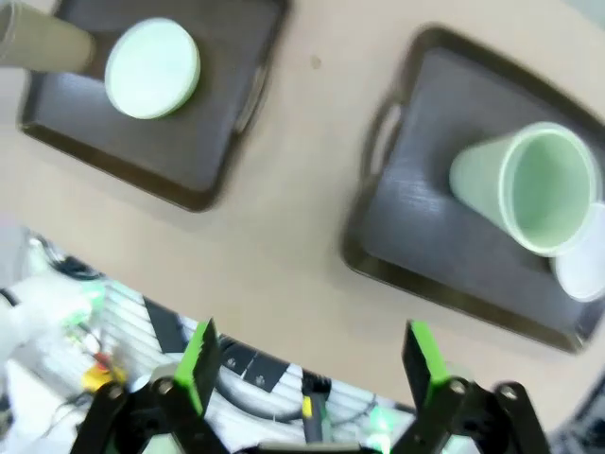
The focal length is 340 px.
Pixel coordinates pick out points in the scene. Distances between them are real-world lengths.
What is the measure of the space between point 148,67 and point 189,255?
23.3 centimetres

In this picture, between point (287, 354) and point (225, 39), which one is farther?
point (287, 354)

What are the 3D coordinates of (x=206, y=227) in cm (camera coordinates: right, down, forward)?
(-11.8, -0.8, 40.8)

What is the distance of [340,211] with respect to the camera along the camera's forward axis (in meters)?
0.38

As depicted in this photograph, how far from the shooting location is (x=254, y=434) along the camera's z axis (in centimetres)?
65.3

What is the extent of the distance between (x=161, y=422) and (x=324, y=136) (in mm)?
329

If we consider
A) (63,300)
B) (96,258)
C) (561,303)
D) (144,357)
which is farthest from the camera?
(144,357)

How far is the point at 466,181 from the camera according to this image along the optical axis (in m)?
0.29

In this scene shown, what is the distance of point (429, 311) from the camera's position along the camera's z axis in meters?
0.39

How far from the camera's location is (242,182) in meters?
0.39

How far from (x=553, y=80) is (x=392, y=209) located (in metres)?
0.27

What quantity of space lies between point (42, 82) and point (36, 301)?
395mm

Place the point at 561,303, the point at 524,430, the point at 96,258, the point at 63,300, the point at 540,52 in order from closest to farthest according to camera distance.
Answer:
the point at 524,430 < the point at 540,52 < the point at 561,303 < the point at 96,258 < the point at 63,300

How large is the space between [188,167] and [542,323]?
1.632 ft

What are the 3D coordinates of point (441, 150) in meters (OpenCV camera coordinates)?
(0.150, -0.090, 0.348)

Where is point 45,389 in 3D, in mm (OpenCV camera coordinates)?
(-698, 420, 674)

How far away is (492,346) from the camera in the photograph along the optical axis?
39.3 centimetres

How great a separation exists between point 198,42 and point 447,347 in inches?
19.29

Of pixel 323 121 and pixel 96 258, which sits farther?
pixel 96 258

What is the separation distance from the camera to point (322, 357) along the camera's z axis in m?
0.42

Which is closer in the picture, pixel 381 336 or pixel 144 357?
pixel 381 336

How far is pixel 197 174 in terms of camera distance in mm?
392

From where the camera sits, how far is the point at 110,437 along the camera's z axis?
0.07 metres
